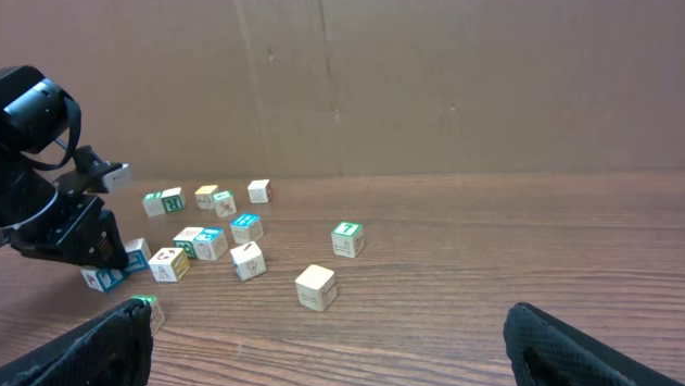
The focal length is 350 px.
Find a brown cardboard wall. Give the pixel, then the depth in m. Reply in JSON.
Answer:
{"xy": [429, 85], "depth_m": 0.552}

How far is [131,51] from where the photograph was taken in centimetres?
64.8

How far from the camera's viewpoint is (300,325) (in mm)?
339

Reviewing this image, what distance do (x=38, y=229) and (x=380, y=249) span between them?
1.167 ft

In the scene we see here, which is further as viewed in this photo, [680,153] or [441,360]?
[680,153]

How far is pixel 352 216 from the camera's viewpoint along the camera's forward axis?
51.4cm

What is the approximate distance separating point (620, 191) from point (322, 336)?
45.8 cm

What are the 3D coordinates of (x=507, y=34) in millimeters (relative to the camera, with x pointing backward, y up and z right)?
(-497, 224, 233)

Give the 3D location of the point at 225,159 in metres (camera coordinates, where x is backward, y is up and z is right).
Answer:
(-0.706, 0.068, -0.236)

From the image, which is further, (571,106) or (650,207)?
(571,106)

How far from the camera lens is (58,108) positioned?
0.328 m

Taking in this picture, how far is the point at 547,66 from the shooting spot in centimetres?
50.3

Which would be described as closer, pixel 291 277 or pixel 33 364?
pixel 33 364

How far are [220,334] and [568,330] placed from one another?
329 millimetres

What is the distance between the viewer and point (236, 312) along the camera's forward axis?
0.365 m

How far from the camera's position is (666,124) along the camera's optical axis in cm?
50.0

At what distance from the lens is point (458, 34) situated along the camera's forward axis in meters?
0.511

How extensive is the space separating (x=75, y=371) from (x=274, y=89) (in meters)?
0.594
